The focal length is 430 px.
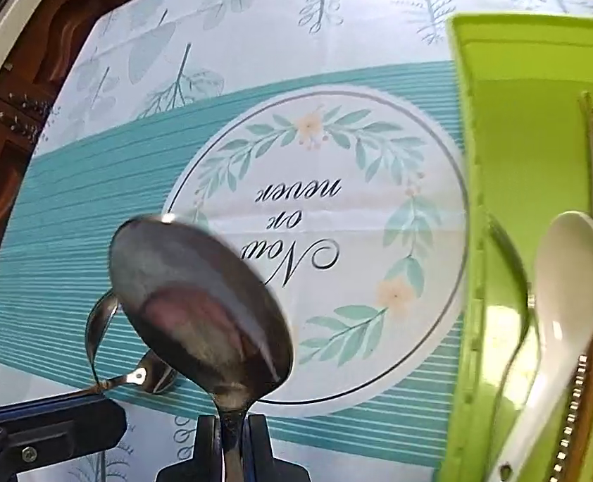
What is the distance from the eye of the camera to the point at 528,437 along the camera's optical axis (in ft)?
0.487

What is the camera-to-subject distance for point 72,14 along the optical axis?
626 millimetres

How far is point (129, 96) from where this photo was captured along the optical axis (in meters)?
0.379

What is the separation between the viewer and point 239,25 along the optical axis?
1.155 ft

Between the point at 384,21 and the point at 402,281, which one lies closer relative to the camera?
the point at 402,281

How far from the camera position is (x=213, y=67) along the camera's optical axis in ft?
1.117

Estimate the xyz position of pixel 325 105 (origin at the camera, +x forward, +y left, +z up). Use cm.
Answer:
(27.4, -2.0, 8.9)

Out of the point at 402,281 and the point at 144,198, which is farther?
the point at 144,198

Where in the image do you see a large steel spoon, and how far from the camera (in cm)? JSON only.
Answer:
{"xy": [202, 313], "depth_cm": 9.9}

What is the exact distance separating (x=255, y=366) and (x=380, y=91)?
21.1cm

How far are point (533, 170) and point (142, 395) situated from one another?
259mm

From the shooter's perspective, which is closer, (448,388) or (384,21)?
(448,388)

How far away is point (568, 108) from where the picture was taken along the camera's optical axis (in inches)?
7.94

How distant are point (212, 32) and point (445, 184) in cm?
26.5

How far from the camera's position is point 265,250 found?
0.811ft

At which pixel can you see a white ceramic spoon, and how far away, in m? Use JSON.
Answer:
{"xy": [554, 320], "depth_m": 0.161}

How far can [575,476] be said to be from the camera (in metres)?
0.134

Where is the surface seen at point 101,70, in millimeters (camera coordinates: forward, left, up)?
(437, 212, 207)

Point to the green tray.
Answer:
(554, 46)

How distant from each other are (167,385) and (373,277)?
0.135 metres
